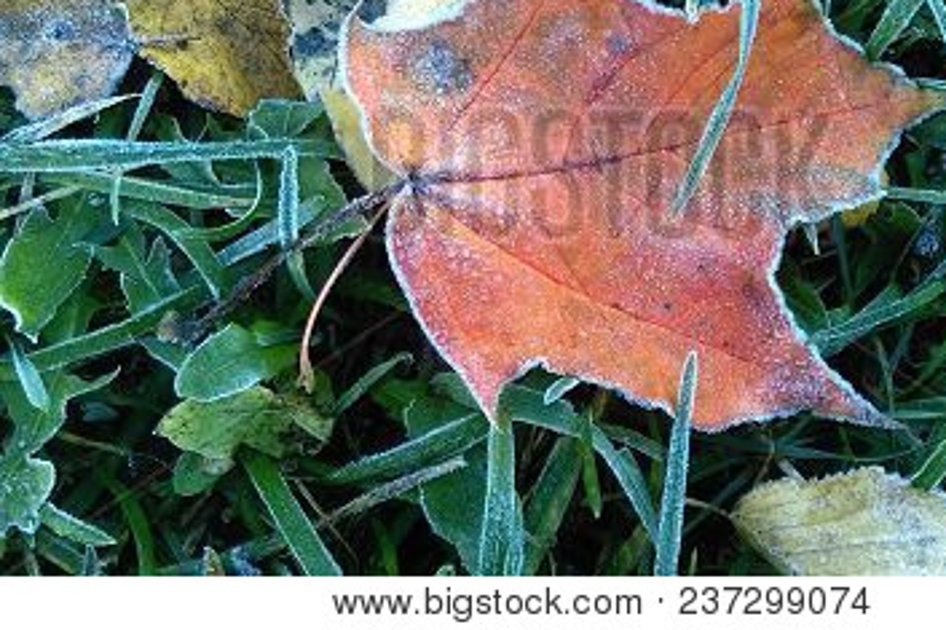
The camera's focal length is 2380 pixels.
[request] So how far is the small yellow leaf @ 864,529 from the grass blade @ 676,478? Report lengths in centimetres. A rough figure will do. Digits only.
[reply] 4
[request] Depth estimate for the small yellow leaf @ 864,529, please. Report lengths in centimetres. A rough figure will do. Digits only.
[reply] 41
